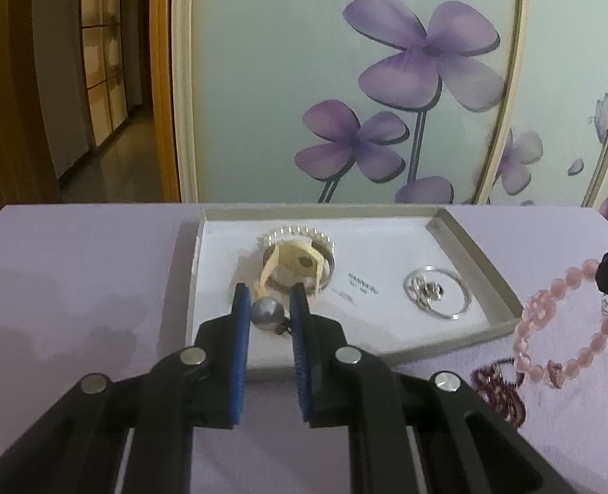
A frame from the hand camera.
When the grey pearl earring seen at 267,312 and the shallow white tray seen at 473,250 are compared by distance to the camera, the closer is the grey pearl earring.
In this photo, of the surface at 513,420 and the floral sliding wardrobe seen at 378,54, the more distant one is the floral sliding wardrobe seen at 378,54.
Seen from the camera, the surface at 475,334 lies at a depth of 239 millimetres.
From the viewpoint of this photo, the surface at 46,354 is 194 millimetres away.
The z-distance from the camera to the surface at 505,14 is 544 millimetres.
From the camera's viewpoint, the farther of the surface at 57,240 and the surface at 518,78 is the surface at 518,78.
